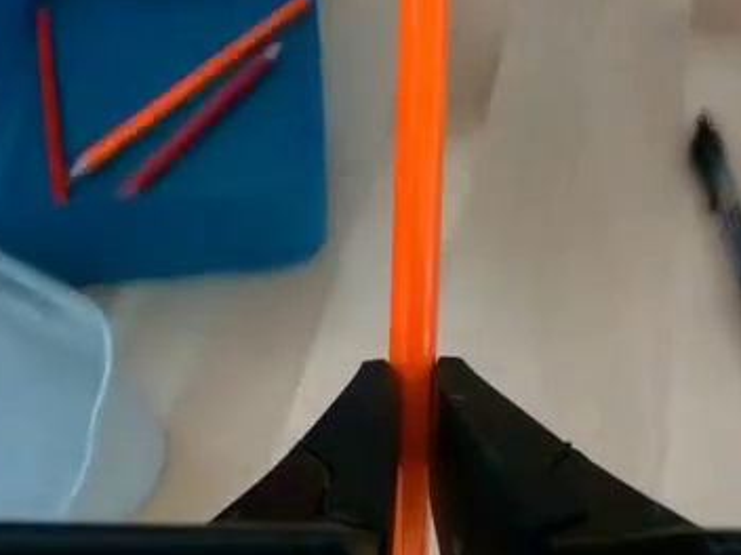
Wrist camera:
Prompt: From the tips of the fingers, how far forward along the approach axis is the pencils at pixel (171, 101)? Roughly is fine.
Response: 27 centimeters.

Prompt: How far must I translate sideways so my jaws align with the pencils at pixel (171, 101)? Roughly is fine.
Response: Should be 10 centimeters left.

